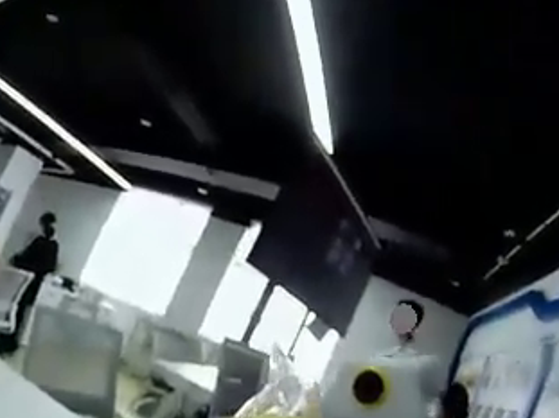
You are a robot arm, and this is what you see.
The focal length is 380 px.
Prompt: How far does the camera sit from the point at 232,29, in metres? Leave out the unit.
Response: 2.33

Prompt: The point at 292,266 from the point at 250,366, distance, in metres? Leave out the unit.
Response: 0.31

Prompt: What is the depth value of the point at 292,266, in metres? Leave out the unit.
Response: 0.89

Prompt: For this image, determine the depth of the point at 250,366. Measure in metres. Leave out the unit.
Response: 0.96

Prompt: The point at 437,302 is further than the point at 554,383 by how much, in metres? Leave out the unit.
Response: 2.45

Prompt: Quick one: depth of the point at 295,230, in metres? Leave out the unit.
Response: 0.89

